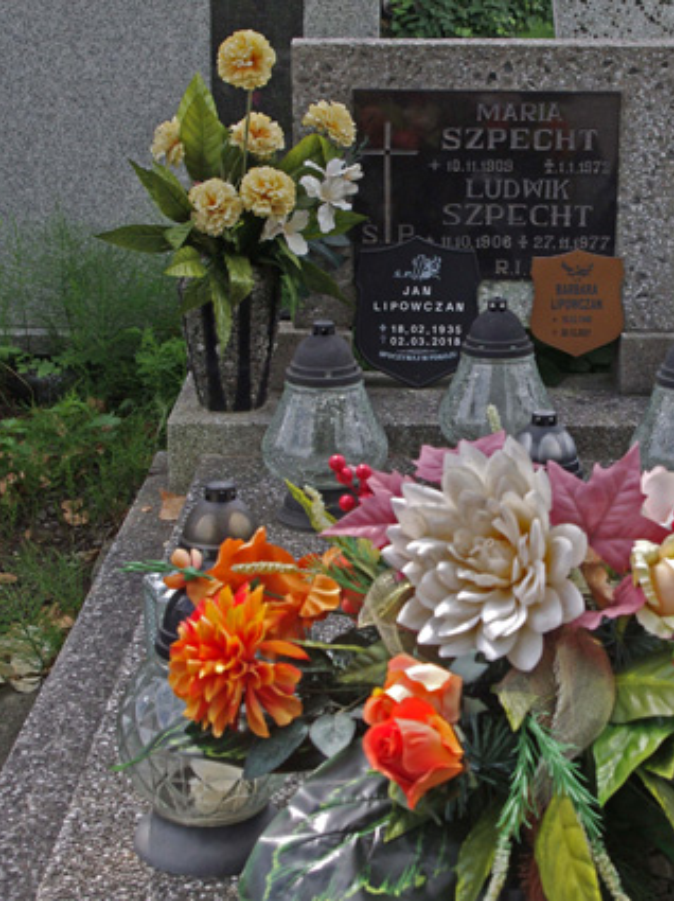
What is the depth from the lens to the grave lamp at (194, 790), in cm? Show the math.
Opposite edges: (157, 575), (205, 878)
Physical size across the line of sight ≈ 25.1 cm
Size in pixels = √((205 − 157)² + (878 − 575)²) = 307 px
Focal length ≈ 1840 px
Distance = focal length × physical size / size in pixels = 1840 × 25.1 / 307 = 150.4 cm
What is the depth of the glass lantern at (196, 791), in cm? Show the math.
Opposite edges: (158, 576), (207, 879)
Physical size across the line of sight ≈ 25.1 cm
Size in pixels = √((207 − 158)² + (879 − 576)²) = 307 px
Distance = focal length × physical size / size in pixels = 1840 × 25.1 / 307 = 150.4 cm
